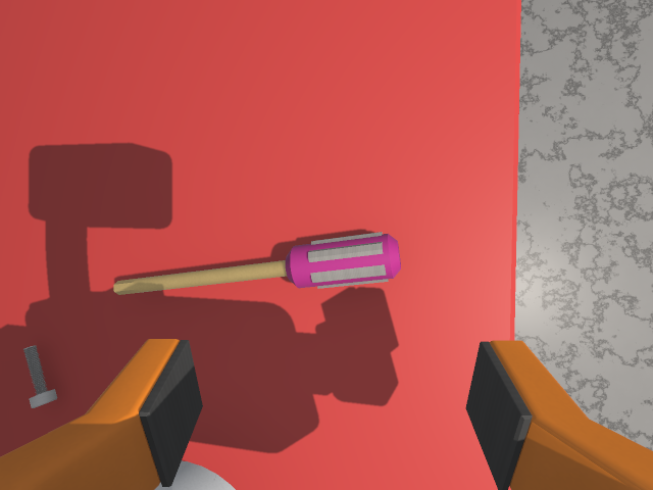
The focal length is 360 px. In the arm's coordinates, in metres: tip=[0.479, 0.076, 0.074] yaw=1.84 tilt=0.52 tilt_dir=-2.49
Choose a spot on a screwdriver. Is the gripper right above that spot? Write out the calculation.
Screwdriver: pixel (299, 266)
Going straight down, the gripper lands at: (361, 334)
Error right in the picture ≈ -0.020 m
Error up in the picture ≈ 0.025 m
Picture right, in the arm's axes = (cos(yaw), sin(yaw)) = (cos(1.84), sin(1.84)) = (-0.266, 0.964)
Picture up, in the arm's axes = (-sin(yaw), cos(yaw)) = (-0.964, -0.266)
Move = error right × picture right + error up × picture up = -0.020 × (-0.266, 0.964) + 0.025 × (-0.964, -0.266) = (-0.019, -0.026) m
Goal = tip + move = (0.479, 0.076) + (-0.019, -0.026) = (0.460, 0.050) m
Length of the move = √((-0.019)² + (-0.026)²) = 0.032 m
Lined up (within 0.02 m)? 0.032 ≥ 0.02, so no
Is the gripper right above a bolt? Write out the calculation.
Bolt: pixel (38, 379)
Going straight down, the gripper lands at: (361, 334)
Error right in the picture ≈ -0.146 m
Error up in the picture ≈ -0.025 m
Picture right, in the arm's axes = (cos(yaw), sin(yaw)) = (cos(1.84), sin(1.84)) = (-0.266, 0.964)
Picture up, in the arm's axes = (-sin(yaw), cos(yaw)) = (-0.964, -0.266)
Move = error right × picture right + error up × picture up = -0.146 × (-0.266, 0.964) + (-0.025) × (-0.964, -0.266) = (0.063, -0.134) m
Goal = tip + move = (0.479, 0.076) + (0.063, -0.134) = (0.542, -0.058) m
Length of the move = √(0.063² + (-0.134)²) = 0.148 m
Lined up (within 0.02 m)? 0.148 ≥ 0.02, so no
